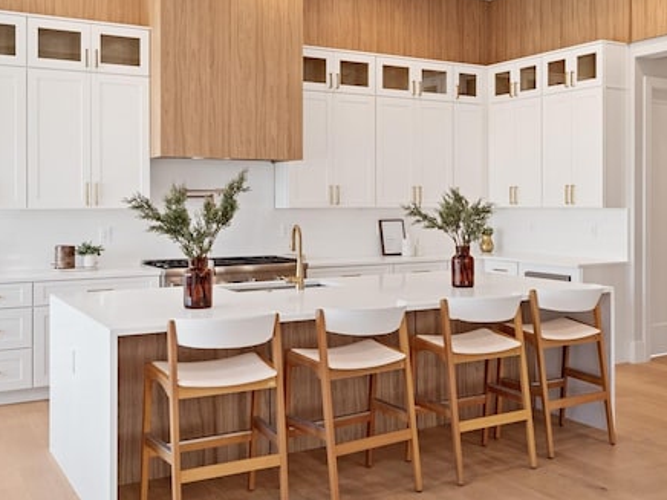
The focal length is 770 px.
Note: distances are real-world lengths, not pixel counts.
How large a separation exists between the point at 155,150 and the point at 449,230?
2.38 m

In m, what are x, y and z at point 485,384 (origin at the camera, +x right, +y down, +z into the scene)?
(0.85, 0.75, 4.34)

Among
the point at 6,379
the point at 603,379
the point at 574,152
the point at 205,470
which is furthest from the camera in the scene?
the point at 574,152

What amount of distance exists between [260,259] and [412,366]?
2.46 metres

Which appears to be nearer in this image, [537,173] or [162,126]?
[162,126]

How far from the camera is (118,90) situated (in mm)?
5569

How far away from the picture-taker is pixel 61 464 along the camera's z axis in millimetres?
3914

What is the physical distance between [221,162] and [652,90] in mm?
3585

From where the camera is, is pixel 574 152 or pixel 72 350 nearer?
pixel 72 350

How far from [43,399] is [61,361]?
1627 mm

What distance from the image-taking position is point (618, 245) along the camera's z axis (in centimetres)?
620

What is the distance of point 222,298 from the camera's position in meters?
3.91

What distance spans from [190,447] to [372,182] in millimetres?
3762

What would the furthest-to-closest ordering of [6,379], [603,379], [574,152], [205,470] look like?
[574,152] → [6,379] → [603,379] → [205,470]

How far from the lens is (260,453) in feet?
12.5

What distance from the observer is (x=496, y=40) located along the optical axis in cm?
735

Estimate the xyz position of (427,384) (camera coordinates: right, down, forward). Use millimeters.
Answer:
(526, 748, 4338)

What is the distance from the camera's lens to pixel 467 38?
23.9ft

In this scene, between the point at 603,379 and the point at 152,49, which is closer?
the point at 603,379

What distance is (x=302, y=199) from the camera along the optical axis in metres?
6.33

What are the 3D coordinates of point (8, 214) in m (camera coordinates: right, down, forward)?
(-2.26, -0.25, 5.56)

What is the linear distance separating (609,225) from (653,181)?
55cm

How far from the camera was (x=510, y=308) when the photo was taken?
3.78 metres
